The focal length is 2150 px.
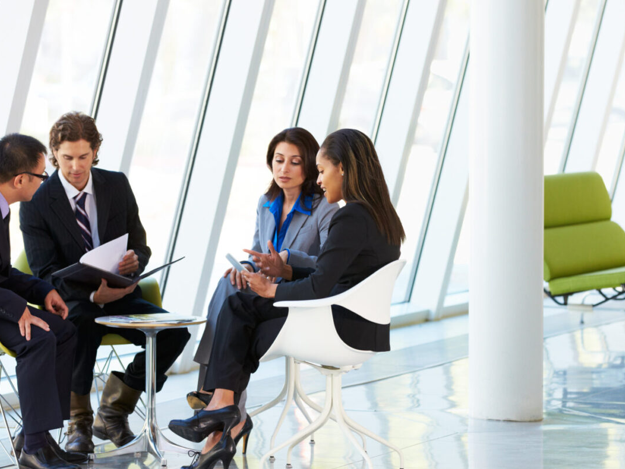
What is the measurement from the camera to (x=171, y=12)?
39.1 feet

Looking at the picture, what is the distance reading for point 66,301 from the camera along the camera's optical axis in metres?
8.56

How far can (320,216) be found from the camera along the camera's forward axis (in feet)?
28.5

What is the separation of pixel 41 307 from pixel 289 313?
1261 millimetres

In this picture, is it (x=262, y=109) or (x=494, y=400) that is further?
(x=262, y=109)

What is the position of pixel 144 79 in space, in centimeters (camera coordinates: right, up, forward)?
(-86, 79, 1105)

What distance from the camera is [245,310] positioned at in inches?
317

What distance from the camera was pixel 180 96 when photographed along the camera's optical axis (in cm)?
1224

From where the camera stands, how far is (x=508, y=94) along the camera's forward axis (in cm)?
937

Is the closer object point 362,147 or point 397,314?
point 362,147

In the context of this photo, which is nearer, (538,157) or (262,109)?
(538,157)

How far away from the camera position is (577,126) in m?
20.2

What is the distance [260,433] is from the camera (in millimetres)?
9268

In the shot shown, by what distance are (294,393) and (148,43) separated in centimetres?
296

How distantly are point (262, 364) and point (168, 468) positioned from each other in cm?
496

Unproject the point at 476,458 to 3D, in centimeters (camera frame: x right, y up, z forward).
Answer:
(63, -86, 829)

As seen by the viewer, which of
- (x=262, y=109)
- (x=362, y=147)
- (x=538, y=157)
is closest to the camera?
(x=362, y=147)

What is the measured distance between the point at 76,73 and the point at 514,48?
103 inches

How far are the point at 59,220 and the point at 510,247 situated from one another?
201 centimetres

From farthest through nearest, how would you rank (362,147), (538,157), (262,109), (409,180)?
(409,180) → (262,109) → (538,157) → (362,147)

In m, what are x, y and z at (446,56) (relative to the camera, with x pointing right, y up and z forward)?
(1.02, 1.35, 16.27)

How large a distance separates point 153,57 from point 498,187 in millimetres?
2402

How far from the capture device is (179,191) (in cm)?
1252
